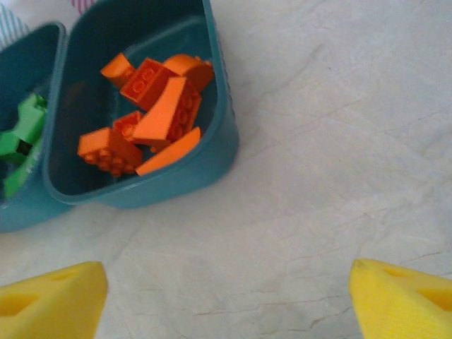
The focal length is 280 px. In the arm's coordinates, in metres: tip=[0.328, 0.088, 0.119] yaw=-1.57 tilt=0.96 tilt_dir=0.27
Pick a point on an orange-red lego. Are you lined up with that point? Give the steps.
Orange-red lego: at (170, 119)
Going straight down, the gripper lands at: (286, 289)
Error right in the picture ~ -0.078 m
Error up in the picture ~ 0.134 m
Picture right, in the arm's axes = (cos(yaw), sin(yaw)) = (cos(-1.57), sin(-1.57)) = (0.001, -1.000)
Picture up, in the arm's axes = (-sin(yaw), cos(yaw)) = (1.000, 0.001)
Move = error right * picture right + error up * picture up = -0.078 * (0.001, -1.000) + 0.134 * (1.000, 0.001) = (0.134, 0.078) m
New position = tip + move = (0.328, 0.088) + (0.134, 0.078) = (0.462, 0.166) m
Length of the move = sqrt(0.134**2 + 0.078**2) = 0.155 m
Lined up (within 0.02 m)? 0.155 >= 0.02, so no
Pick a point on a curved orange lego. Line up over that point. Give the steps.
Curved orange lego: at (184, 65)
Going straight down, the gripper lands at: (286, 289)
Error right in the picture ~ -0.067 m
Error up in the picture ~ 0.192 m
Picture right, in the arm's axes = (cos(yaw), sin(yaw)) = (cos(-1.57), sin(-1.57)) = (0.001, -1.000)
Picture up, in the arm's axes = (-sin(yaw), cos(yaw)) = (1.000, 0.001)
Move = error right * picture right + error up * picture up = -0.067 * (0.001, -1.000) + 0.192 * (1.000, 0.001) = (0.192, 0.067) m
New position = tip + move = (0.328, 0.088) + (0.192, 0.067) = (0.520, 0.155) m
Length of the move = sqrt(0.192**2 + 0.067**2) = 0.203 m
Lined up to begin with (within 0.02 m)? 0.203 >= 0.02, so no
